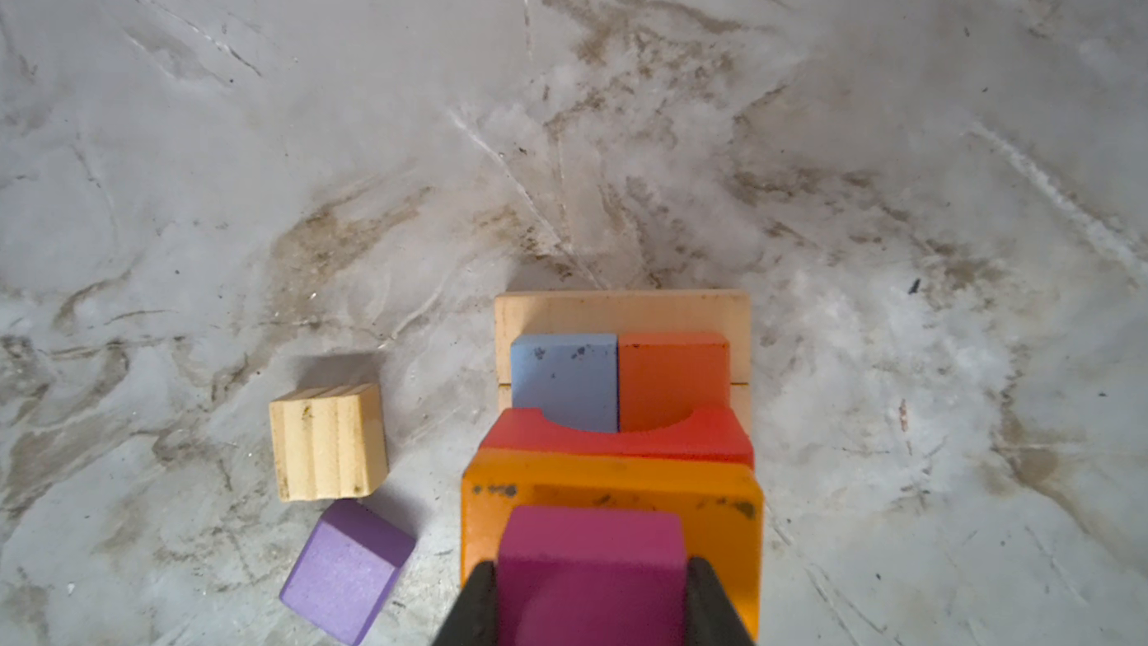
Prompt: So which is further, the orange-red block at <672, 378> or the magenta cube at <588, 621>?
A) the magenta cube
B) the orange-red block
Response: B) the orange-red block

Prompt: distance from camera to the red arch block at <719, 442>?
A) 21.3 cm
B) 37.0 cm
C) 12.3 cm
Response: C) 12.3 cm

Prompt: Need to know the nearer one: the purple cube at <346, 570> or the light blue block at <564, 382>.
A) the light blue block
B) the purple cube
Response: A) the light blue block

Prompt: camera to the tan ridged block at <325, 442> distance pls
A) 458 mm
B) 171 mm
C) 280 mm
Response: B) 171 mm

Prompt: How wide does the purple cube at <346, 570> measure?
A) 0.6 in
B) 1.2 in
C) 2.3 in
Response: B) 1.2 in

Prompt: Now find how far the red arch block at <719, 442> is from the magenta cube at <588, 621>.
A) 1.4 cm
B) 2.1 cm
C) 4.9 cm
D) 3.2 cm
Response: C) 4.9 cm

